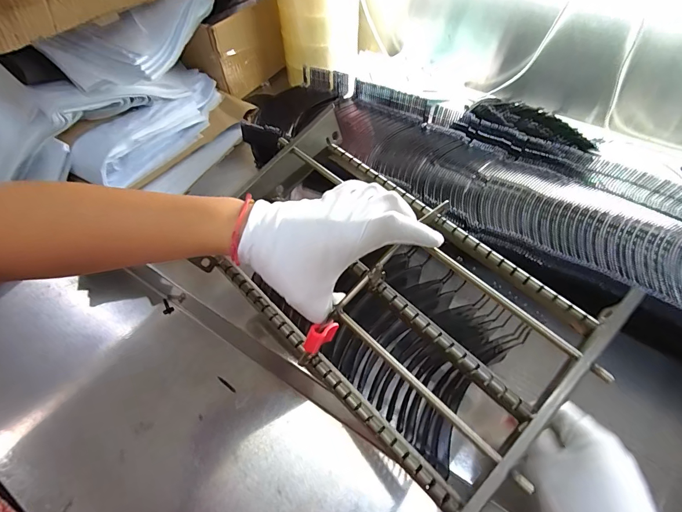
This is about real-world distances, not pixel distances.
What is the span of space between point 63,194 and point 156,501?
1.358 ft

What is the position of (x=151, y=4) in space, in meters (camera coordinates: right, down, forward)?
(-0.256, -0.339, 0.491)

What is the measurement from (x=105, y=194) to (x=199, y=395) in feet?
1.172

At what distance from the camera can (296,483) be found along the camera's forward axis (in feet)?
1.496

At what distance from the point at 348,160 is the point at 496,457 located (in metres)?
0.299

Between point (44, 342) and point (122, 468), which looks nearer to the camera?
point (122, 468)

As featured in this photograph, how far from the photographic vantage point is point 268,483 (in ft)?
1.505

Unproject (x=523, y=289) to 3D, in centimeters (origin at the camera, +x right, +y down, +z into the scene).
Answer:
(15.6, 2.8, 31.0)

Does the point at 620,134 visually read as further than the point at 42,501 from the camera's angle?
Yes

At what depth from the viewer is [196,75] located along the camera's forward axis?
24.41 inches

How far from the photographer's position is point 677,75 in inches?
22.93

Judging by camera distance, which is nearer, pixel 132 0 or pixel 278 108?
pixel 132 0

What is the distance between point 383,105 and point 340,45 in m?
0.160

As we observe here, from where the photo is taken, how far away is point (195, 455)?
1.593ft

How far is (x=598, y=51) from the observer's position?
0.569 meters

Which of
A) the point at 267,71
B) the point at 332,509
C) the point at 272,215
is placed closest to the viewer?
the point at 272,215

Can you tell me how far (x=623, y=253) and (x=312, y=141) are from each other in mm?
357

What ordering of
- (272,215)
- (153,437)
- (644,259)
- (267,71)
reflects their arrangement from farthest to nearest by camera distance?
(267,71) > (153,437) > (644,259) > (272,215)

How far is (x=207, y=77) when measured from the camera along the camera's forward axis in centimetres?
62.6

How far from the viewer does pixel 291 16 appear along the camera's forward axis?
0.604m

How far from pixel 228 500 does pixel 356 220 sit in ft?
1.342

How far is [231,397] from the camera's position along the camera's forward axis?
20.49 inches

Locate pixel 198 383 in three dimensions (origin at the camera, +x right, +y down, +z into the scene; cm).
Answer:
(-20.7, 18.5, 52.8)
